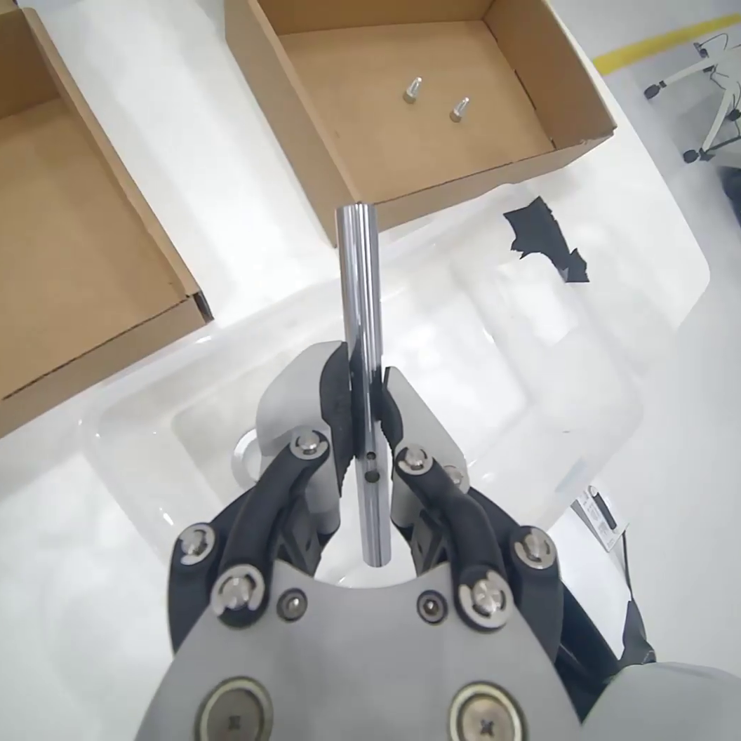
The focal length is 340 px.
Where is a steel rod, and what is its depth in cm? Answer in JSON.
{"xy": [358, 281], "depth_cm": 11.9}
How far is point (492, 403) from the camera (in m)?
0.33
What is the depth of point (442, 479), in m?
0.09
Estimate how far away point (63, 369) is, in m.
0.17
